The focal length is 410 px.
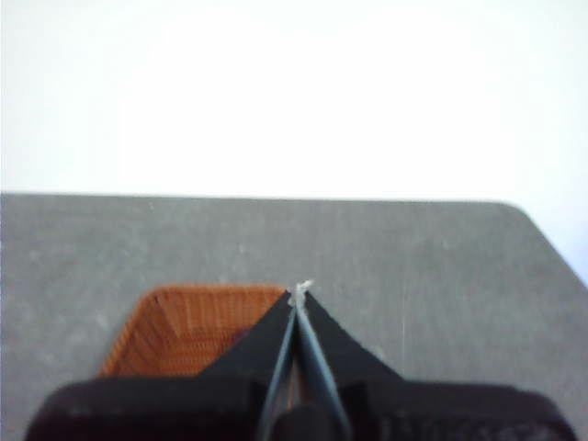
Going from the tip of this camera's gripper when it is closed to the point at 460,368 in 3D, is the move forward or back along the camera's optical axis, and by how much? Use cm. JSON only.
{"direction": "forward", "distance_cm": 36.2}

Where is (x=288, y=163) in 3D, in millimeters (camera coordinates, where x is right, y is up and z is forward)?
(-26, 111, 816)

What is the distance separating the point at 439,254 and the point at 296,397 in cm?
61.6

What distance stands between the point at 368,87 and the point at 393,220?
0.247m

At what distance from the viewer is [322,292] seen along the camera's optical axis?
0.612 m

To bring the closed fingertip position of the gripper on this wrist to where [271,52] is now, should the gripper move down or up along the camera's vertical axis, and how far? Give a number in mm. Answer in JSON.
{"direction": "up", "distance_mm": 309}

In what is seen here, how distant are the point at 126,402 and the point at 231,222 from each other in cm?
72.9

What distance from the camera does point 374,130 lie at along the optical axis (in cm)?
77.2

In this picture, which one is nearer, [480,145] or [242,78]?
[242,78]

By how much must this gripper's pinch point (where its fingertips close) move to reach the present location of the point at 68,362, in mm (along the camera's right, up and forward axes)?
(-278, -145, 362)

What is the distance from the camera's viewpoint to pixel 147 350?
480mm

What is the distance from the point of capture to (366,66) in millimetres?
711

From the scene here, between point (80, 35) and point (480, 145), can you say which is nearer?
point (80, 35)

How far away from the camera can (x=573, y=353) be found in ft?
1.694

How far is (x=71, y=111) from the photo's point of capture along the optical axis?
77.4 centimetres

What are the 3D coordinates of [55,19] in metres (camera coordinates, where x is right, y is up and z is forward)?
(-0.408, 0.332, 0.688)

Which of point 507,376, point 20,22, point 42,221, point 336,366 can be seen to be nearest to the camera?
point 336,366

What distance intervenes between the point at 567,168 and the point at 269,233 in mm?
582

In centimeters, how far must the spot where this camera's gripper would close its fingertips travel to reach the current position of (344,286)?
50.0

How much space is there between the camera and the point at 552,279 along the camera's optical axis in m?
0.636

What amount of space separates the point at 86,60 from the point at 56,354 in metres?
0.496

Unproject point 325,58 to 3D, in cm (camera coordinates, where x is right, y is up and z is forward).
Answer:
(4.1, 27.4, 70.7)

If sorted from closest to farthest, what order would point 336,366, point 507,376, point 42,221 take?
point 336,366 → point 507,376 → point 42,221

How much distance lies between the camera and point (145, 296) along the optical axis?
50.9 cm

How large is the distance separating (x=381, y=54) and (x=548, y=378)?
53.3 centimetres

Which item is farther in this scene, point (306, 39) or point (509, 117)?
point (509, 117)

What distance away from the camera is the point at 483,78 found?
715 mm
